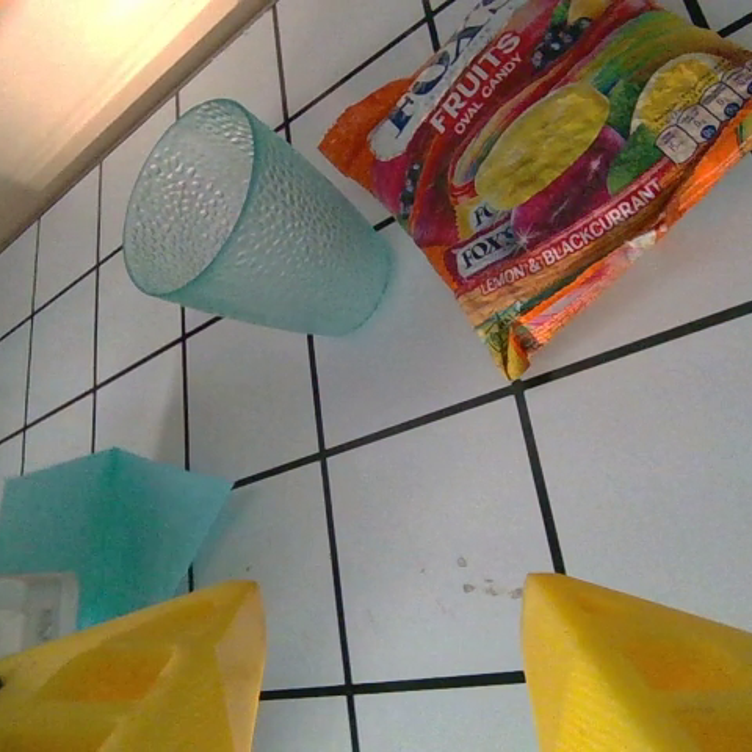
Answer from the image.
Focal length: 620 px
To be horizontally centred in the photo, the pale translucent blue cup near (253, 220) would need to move right.
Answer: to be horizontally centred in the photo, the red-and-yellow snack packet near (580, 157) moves left.
